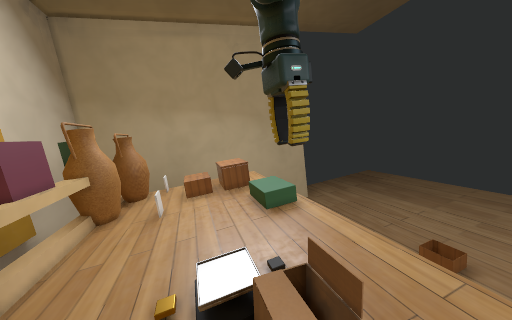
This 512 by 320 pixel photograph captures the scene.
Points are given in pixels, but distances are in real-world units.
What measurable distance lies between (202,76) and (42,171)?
208.1 centimetres

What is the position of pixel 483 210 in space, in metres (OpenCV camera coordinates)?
(2.636, 0.585, 2.189)

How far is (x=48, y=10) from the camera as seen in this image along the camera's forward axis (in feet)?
6.27

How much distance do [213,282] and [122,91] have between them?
2558 millimetres

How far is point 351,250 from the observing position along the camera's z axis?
2.109 ft

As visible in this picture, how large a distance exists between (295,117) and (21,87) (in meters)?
2.31

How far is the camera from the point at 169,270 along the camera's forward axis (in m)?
0.67

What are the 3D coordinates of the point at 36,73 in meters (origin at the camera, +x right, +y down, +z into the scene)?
(-1.952, -0.769, 1.680)

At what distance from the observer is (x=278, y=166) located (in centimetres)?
303.7

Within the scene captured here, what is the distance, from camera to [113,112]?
2238mm

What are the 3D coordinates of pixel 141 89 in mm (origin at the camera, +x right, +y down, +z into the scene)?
(-1398, -861, 2306)

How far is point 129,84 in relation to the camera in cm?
226.0

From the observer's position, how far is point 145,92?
91.47 inches

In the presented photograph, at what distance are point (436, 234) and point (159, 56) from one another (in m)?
3.64

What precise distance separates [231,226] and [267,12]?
848mm

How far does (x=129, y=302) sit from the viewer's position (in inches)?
21.72

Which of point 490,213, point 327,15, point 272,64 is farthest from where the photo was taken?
point 327,15

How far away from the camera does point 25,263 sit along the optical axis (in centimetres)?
68.6

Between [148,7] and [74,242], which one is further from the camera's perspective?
[148,7]

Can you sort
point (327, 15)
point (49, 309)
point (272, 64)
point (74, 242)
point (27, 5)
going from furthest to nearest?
point (327, 15) > point (27, 5) > point (74, 242) > point (49, 309) > point (272, 64)

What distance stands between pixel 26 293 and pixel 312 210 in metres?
1.14

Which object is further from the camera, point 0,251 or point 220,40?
point 220,40
